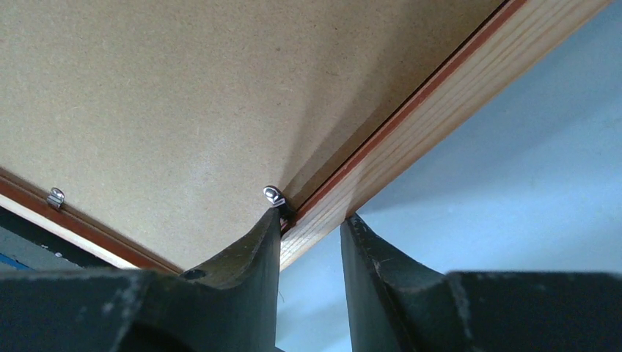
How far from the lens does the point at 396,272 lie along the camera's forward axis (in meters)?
0.074

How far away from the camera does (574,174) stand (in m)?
0.115

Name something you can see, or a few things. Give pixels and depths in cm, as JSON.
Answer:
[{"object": "rail", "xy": [441, 88], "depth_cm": 8.9}, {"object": "metal clip", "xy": [273, 195], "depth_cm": 14.1}]

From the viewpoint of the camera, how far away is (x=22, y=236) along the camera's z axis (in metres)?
0.254

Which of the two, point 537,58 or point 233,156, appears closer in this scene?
point 537,58

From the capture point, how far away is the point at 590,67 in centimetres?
9.3

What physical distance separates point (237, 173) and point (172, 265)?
10.5 centimetres

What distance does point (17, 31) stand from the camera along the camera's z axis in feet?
0.390

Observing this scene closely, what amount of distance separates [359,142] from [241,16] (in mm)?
57

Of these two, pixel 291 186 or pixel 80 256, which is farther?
pixel 80 256

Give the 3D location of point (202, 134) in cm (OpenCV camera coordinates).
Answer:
(-4.6, -1.8, 13.0)

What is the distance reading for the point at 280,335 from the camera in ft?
0.856

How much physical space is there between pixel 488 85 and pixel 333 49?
46mm

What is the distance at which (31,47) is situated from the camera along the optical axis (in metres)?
0.122

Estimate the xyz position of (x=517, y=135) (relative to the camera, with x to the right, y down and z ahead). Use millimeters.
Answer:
(72, -15, 111)

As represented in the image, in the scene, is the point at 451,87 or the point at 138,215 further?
the point at 138,215

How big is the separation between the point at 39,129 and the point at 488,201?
0.686 feet

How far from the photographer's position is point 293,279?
0.203 m
